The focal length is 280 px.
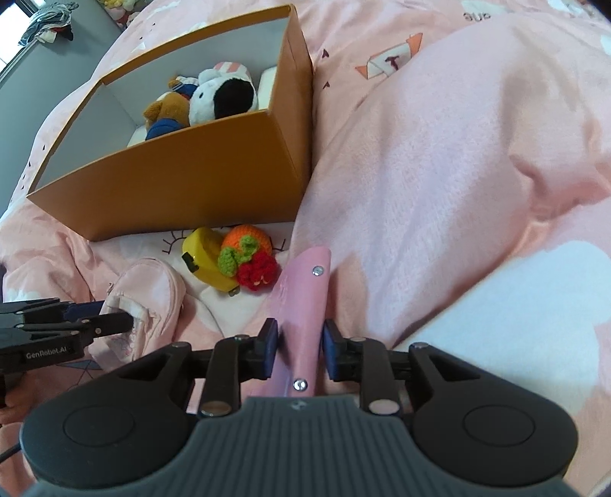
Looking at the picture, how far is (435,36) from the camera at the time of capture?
0.783 feet

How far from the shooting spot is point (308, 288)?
13.7cm

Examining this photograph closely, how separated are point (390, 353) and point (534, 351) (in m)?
0.067

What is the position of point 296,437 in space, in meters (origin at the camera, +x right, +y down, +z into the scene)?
(-0.001, 0.034, 0.048)

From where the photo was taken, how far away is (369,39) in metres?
0.258

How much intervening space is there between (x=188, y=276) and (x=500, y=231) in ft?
0.856

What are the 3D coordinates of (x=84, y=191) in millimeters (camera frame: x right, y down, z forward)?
(-201, -63, 204)

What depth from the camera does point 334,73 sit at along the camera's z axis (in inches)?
10.55

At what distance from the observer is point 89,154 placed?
0.296 m

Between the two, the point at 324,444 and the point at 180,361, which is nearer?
the point at 324,444

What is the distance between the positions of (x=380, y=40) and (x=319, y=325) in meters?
0.320

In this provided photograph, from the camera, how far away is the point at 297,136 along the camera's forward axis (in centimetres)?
19.9

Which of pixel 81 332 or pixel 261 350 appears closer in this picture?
pixel 261 350

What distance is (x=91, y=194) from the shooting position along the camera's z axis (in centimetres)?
20.9

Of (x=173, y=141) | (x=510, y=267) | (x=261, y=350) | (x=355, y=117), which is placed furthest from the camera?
(x=355, y=117)

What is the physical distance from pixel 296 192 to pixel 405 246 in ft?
0.324

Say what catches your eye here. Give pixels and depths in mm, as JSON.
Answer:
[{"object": "stiff pink snap wallet", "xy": [302, 317], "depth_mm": 129}]

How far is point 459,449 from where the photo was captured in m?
0.041
